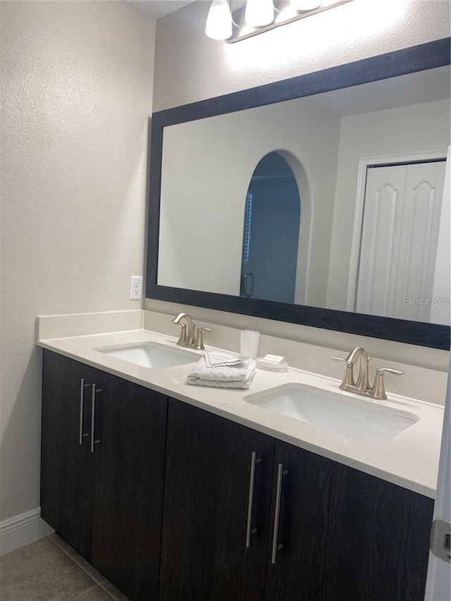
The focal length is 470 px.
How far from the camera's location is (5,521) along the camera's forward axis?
6.60 feet

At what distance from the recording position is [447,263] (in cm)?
141

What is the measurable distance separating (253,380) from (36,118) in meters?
1.37

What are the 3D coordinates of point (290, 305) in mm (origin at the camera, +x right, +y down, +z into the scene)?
(250, 19, 1812)

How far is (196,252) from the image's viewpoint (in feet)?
7.21

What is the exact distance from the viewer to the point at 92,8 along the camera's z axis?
2049mm

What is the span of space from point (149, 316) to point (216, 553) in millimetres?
1284

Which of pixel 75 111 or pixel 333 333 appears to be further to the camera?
pixel 75 111

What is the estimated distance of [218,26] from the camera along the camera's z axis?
194 cm

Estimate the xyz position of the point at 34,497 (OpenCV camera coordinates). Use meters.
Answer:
(-0.85, 0.88, 2.11)

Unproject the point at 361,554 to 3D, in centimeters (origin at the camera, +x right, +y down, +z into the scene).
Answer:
(30, 55, 103)

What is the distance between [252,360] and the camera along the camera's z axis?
1705mm

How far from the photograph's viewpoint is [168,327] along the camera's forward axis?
7.55 feet

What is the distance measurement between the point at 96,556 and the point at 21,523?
47 centimetres

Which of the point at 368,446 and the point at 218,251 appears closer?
the point at 368,446

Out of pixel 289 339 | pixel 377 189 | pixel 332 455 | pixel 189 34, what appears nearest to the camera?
pixel 332 455

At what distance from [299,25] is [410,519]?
1683mm

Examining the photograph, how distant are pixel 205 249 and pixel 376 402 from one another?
106 centimetres

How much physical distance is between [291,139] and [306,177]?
172 millimetres

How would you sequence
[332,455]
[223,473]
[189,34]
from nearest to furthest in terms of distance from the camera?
1. [332,455]
2. [223,473]
3. [189,34]

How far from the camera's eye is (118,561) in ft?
5.60

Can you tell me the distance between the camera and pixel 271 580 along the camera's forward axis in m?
1.21

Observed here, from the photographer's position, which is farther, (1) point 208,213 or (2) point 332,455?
(1) point 208,213
